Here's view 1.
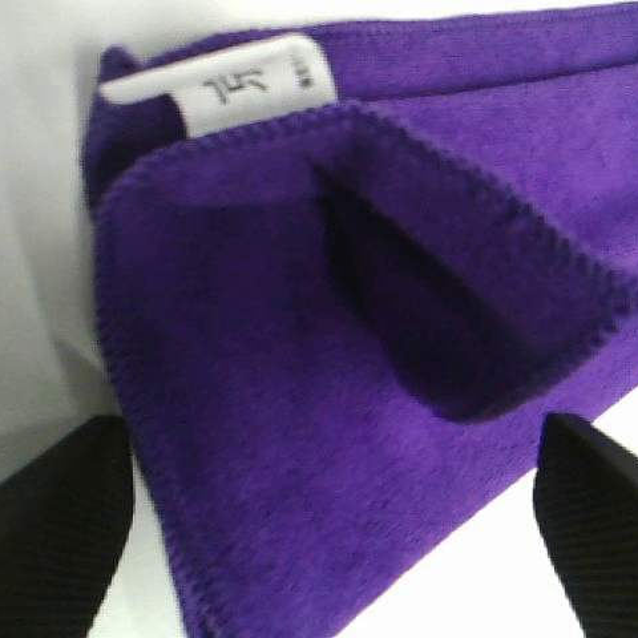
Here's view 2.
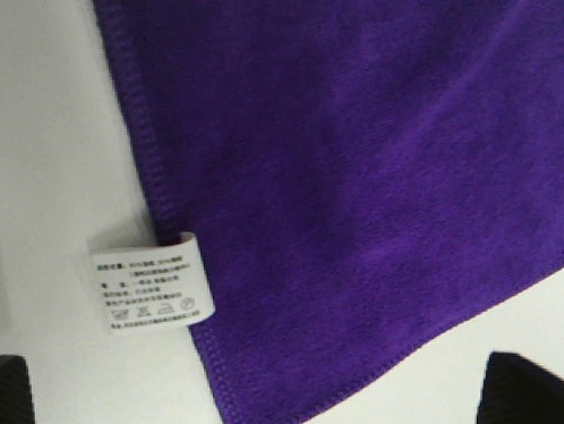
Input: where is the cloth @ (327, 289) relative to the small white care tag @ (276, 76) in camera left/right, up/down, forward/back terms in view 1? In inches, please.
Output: right by 0.3 inches; down by 1.3 inches; forward by 1.7 inches
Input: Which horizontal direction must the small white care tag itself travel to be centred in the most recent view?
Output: right
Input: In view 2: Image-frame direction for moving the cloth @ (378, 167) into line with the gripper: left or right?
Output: left
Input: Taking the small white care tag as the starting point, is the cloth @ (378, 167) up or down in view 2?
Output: up
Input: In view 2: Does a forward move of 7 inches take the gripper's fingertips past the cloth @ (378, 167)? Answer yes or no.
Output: yes
